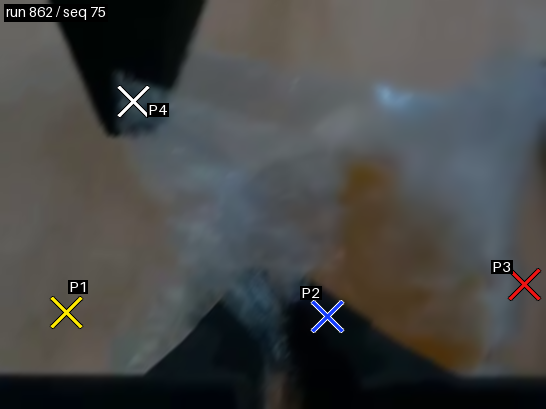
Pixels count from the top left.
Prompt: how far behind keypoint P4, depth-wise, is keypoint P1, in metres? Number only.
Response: 0.098

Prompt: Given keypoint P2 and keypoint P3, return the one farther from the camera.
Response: keypoint P3

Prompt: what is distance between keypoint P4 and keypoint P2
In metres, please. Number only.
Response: 0.057

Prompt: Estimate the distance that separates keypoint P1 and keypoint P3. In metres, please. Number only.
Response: 0.250

